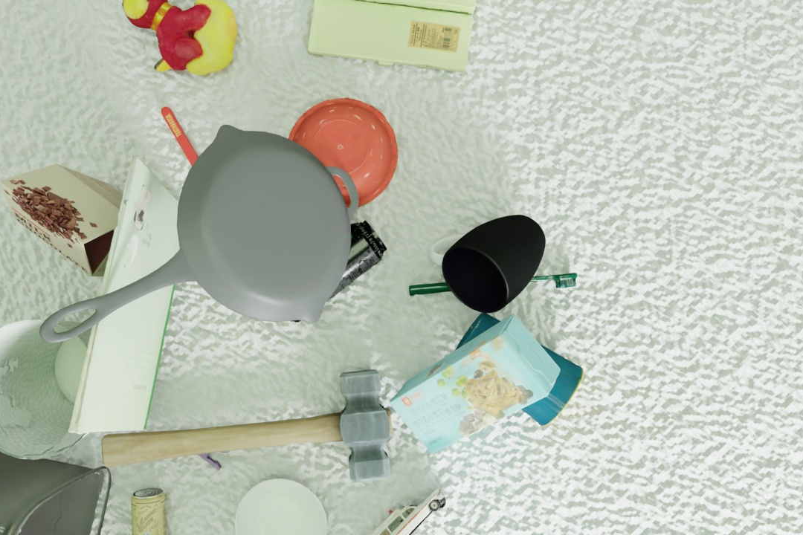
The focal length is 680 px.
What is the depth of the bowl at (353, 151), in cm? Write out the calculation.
Edges: (307, 109), (388, 185)
Real size ~ 12.5 cm
Size in pixels = sqrt((388 - 307)**2 + (185 - 109)**2) = 111 px
Distance = focal length * real size / size in pixels = 680 * 12.5 / 111 = 76.6 cm
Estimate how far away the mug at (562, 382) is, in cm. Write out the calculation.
Edges: (467, 328), (567, 403)
Real size ~ 13.6 cm
Size in pixels = sqrt((567 - 467)**2 + (403 - 328)**2) = 125 px
Distance = focal length * real size / size in pixels = 680 * 13.6 / 125 = 74.0 cm
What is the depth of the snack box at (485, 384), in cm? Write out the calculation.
Edges: (409, 428), (542, 347)
Real size ~ 16.3 cm
Size in pixels = sqrt((542 - 409)**2 + (428 - 347)**2) = 156 px
Distance = focal length * real size / size in pixels = 680 * 16.3 / 156 = 71.1 cm
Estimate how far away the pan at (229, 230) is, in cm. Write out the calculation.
Edges: (251, 131), (56, 343)
Real size ~ 27.3 cm
Size in pixels = sqrt((251 - 56)**2 + (343 - 131)**2) = 288 px
Distance = focal length * real size / size in pixels = 680 * 27.3 / 288 = 64.5 cm
